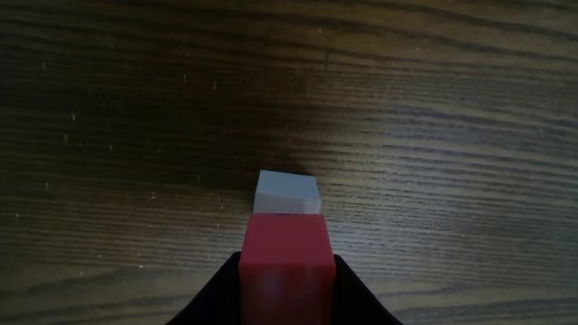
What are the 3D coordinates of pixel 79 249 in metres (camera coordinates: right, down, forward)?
(-0.104, 0.045, 0.149)

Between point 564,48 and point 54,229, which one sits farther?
point 54,229

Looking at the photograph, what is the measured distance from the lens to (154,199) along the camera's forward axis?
0.464ft

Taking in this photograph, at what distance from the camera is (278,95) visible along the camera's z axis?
12.7 centimetres

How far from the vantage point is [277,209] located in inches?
4.66

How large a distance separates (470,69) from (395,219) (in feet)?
0.247

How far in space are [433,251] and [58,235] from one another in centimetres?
19.2

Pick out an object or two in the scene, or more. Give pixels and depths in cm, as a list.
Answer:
- red cube (284, 243): 8.8 cm
- table (452, 135): 13.3 cm
- white cube (288, 193): 11.9 cm

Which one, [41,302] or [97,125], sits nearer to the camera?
[97,125]

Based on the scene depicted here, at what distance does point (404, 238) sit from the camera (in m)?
0.148

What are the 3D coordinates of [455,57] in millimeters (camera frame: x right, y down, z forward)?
(73, -45, 123)

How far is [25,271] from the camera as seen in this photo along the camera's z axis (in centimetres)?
15.3

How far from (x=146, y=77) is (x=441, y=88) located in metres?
0.127

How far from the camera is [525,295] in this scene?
0.158m

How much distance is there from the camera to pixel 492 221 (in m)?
0.145

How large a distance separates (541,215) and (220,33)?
175 mm

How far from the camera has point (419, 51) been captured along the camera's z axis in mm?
122
